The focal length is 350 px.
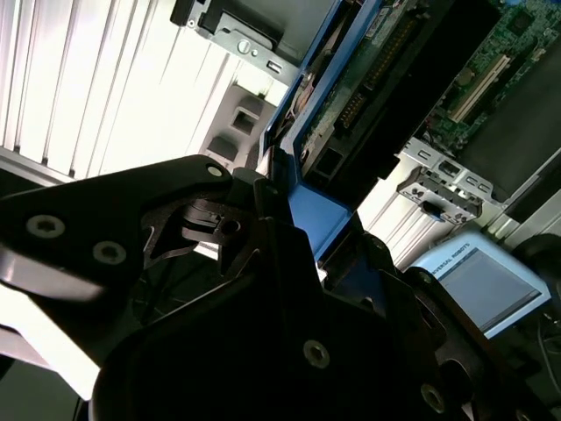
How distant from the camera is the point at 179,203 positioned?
3.73 inches

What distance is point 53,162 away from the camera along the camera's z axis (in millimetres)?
506

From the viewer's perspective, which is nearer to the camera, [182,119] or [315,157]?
[315,157]

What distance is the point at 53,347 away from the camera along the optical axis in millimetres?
66

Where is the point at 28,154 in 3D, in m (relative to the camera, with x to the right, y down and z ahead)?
(-0.366, -0.079, 0.500)

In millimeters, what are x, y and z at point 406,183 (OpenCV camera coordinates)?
(134, -27, 366)

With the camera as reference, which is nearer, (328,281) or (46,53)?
(328,281)

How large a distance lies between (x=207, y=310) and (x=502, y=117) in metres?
0.46

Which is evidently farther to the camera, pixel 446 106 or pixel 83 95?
pixel 83 95

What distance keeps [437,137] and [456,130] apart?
0.02 m

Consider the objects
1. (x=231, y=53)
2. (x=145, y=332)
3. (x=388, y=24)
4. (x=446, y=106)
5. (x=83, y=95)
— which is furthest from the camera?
(x=83, y=95)

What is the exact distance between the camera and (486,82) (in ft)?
1.33

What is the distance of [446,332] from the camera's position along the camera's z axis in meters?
0.11

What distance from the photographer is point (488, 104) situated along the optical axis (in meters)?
0.42

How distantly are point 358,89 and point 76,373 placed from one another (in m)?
0.12

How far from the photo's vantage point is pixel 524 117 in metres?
0.37

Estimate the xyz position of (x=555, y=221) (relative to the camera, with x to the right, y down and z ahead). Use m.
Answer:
(0.425, 0.020, 0.528)

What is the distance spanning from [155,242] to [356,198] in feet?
0.25

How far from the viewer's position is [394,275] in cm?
11.4

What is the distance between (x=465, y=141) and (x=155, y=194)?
0.46 metres

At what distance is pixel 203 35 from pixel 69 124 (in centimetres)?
32.0

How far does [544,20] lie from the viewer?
0.38 m

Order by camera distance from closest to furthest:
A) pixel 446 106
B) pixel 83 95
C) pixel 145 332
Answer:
pixel 145 332
pixel 446 106
pixel 83 95
